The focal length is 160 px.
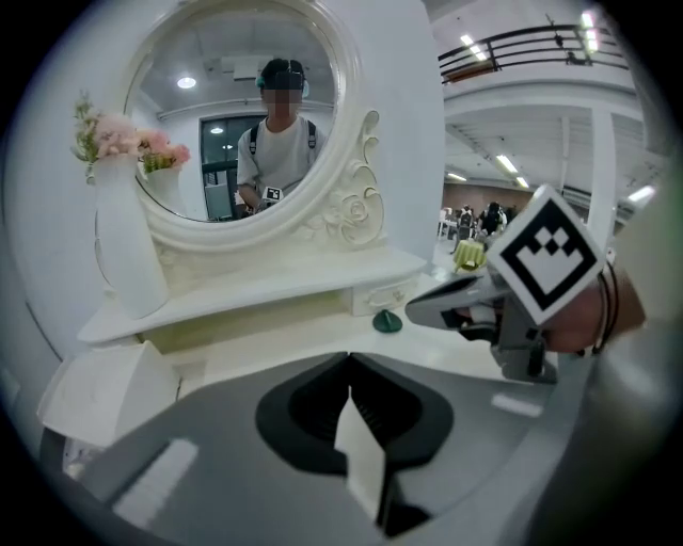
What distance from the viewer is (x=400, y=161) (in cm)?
38.8

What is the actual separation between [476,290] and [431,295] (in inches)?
2.63

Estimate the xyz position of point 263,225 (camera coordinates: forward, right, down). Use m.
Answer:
(0.268, -0.149, -0.085)

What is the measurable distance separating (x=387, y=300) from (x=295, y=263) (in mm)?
202

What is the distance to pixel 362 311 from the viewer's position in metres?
0.304

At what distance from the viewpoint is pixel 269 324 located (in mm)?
284

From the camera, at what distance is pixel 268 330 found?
271 millimetres

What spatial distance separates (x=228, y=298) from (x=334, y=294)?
0.221 meters

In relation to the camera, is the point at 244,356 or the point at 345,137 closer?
the point at 244,356

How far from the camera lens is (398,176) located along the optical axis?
404mm

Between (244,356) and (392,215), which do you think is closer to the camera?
(244,356)

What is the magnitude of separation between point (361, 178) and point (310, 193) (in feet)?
0.403

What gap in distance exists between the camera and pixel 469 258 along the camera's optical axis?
2281 millimetres

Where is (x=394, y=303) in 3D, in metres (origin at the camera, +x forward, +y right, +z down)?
(0.316, 0.100, 0.064)

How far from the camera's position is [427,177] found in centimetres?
45.2

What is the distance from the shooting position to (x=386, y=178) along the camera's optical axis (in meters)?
0.391

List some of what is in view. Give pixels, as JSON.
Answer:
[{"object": "oval mirror", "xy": [229, 117]}]
